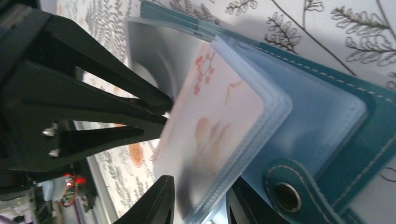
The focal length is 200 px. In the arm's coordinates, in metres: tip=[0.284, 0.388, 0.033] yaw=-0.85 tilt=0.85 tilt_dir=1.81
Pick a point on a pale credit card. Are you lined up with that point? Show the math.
Pale credit card: pixel (219, 112)
Where the gripper would land, going straight down: (202, 185)
Gap right in the picture ≈ 0.013 m
Gap up in the picture ≈ 0.036 m
Picture right, in the arm's axes = (cos(yaw), sin(yaw)) = (cos(-0.85), sin(-0.85)) = (0.660, -0.751)
Picture up, in the arm's axes = (-sin(yaw), cos(yaw)) = (0.751, 0.660)
Move = gap right · picture right + gap up · picture up = 0.013 · (0.660, -0.751) + 0.036 · (0.751, 0.660) = (0.036, 0.014) m
New position = tip + move = (0.284, 0.388) + (0.036, 0.014) = (0.320, 0.402) m
Length of the move = √(0.036² + 0.014²) = 0.039 m
Lined up (within 0.02 m)? 0.039 ≥ 0.02, so no
